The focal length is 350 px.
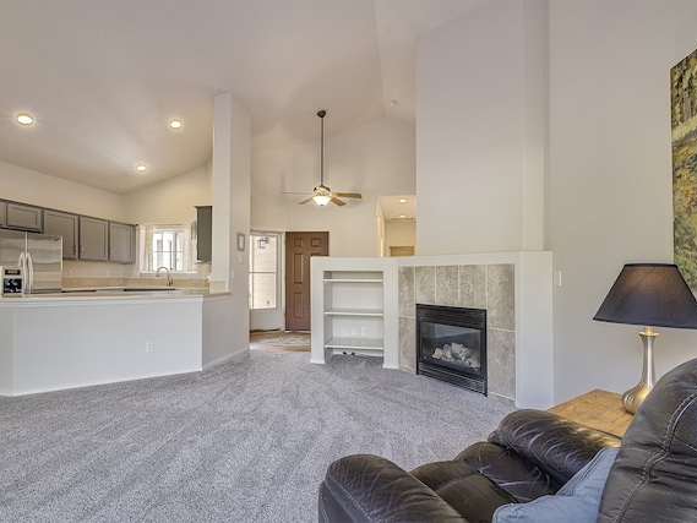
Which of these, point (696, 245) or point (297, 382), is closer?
point (696, 245)

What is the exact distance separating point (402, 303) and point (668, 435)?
352cm

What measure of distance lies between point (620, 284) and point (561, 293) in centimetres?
127

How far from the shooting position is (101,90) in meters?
3.90

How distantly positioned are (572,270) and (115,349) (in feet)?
14.2

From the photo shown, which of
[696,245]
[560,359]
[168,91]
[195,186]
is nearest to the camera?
[696,245]

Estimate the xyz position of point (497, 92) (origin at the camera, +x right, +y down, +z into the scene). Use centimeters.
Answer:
(146, -166, 349)

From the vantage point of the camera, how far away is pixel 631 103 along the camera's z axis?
226cm

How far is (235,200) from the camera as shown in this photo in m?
4.73

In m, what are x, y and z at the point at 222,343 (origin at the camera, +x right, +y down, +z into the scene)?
(-1.66, 1.07, 4.45)

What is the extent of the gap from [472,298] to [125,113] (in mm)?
4821

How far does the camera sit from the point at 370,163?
6685 millimetres

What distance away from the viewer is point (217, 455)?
2170mm

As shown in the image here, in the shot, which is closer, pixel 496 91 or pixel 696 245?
pixel 696 245

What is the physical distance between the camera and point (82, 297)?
3.43 meters

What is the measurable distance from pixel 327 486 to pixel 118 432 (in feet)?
7.14

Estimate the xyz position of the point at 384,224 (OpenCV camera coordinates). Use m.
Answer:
(0.87, -0.92, 8.74)

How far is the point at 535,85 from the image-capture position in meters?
3.24

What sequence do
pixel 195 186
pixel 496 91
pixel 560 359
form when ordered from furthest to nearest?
pixel 195 186
pixel 496 91
pixel 560 359

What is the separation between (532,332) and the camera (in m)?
3.05

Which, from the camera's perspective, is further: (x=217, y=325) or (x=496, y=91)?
(x=217, y=325)

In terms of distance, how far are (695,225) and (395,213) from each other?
6.73 metres

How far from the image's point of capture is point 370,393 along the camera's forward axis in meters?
3.36
